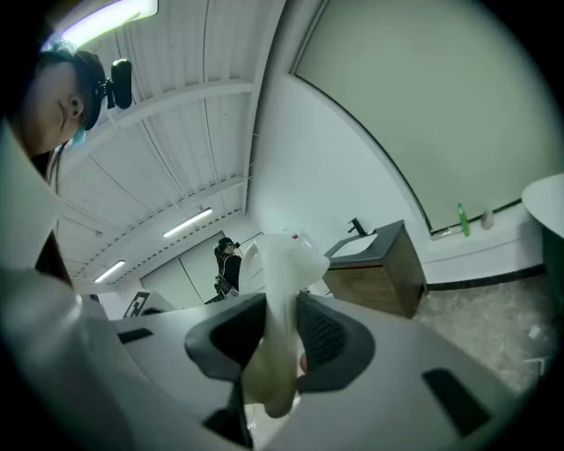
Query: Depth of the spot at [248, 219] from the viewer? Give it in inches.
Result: The depth is 166.0 in.
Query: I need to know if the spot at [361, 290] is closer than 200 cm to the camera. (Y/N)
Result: Y.
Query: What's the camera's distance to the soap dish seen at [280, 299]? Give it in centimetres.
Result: Roughly 9.8 cm from the viewpoint.
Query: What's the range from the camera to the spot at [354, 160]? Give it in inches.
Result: Roughly 36.0 in.
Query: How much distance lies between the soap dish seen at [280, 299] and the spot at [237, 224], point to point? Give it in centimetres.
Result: Around 429.0 cm, point to point.
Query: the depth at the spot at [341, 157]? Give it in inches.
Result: Estimated at 39.1 in.
